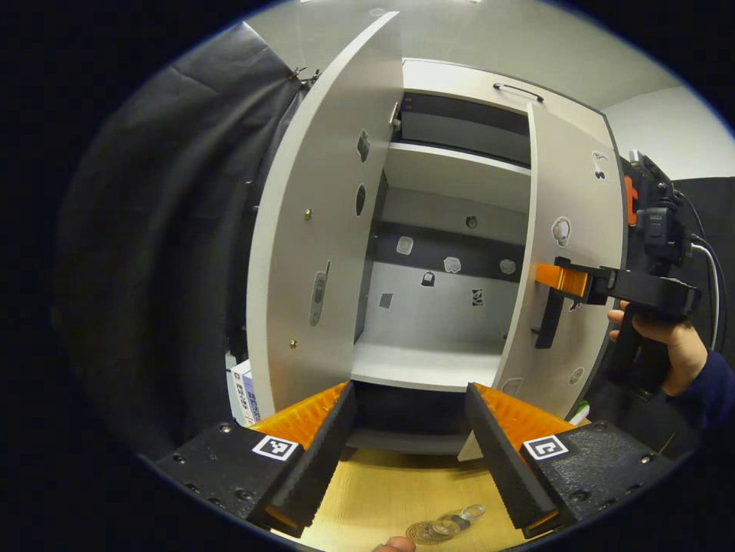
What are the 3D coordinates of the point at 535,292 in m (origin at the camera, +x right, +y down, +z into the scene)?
(0.210, 0.023, 0.256)

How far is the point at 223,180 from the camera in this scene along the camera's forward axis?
1.585 feet

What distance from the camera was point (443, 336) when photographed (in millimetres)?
611

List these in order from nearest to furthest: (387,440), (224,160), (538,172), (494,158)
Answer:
(538,172)
(387,440)
(224,160)
(494,158)

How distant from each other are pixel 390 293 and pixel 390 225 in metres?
0.201

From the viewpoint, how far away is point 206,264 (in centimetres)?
50.3

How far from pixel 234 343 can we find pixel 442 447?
597 mm

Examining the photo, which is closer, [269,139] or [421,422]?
[421,422]

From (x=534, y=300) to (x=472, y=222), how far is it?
1.268 ft

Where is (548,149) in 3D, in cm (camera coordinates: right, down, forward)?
(24.0, -20.8, 22.7)

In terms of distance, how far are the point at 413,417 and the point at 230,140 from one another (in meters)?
0.876

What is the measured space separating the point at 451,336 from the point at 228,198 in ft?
2.315

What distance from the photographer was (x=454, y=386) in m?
0.337

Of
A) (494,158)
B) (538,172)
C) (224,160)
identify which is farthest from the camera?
(494,158)

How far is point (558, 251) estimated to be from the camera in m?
0.247

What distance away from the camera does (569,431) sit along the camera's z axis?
0.051 m

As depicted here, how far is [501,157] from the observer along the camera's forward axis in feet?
1.791

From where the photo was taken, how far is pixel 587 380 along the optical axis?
26.9 centimetres

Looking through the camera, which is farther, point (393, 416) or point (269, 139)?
point (269, 139)

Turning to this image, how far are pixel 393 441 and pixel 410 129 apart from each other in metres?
0.817

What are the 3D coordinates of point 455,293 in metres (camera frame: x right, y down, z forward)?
(0.225, 0.051, 0.601)

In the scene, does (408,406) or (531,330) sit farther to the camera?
(408,406)

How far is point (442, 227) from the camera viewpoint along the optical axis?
598mm
